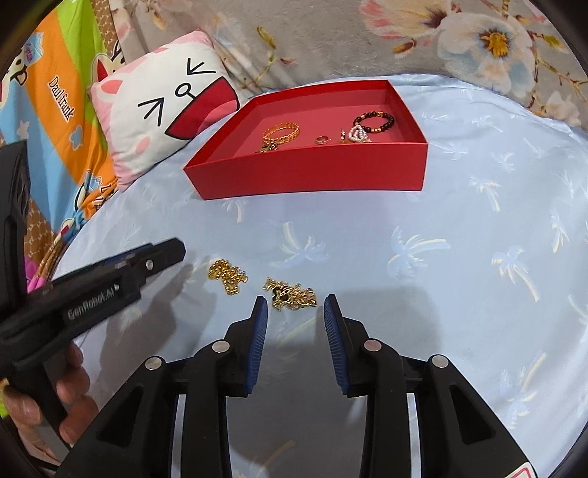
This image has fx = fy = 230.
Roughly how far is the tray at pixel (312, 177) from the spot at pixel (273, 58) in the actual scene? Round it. It comes to 43 centimeters.
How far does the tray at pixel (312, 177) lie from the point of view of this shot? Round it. 20 centimeters from the camera.
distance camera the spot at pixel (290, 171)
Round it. I'd say 20 centimeters.
